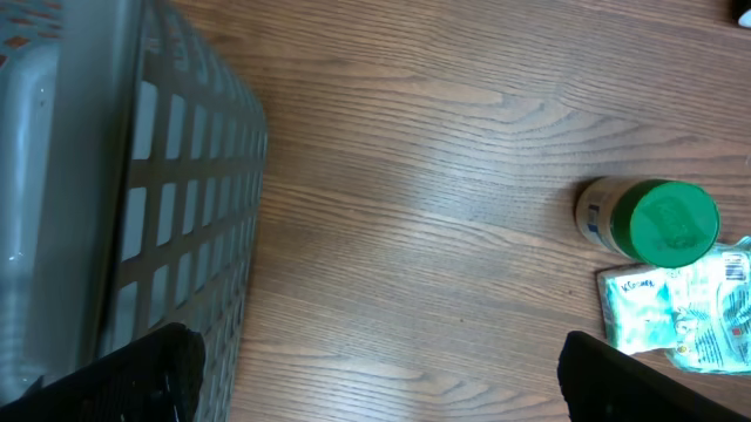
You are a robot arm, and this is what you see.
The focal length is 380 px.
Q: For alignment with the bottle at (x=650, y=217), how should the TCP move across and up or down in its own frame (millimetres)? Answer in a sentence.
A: Go 202 mm to the right and 54 mm down.
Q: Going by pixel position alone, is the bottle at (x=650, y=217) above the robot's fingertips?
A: Yes.
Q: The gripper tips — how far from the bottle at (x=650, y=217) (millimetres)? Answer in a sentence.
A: I'd put it at 274 mm.
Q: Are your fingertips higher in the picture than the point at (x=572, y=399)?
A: Yes.
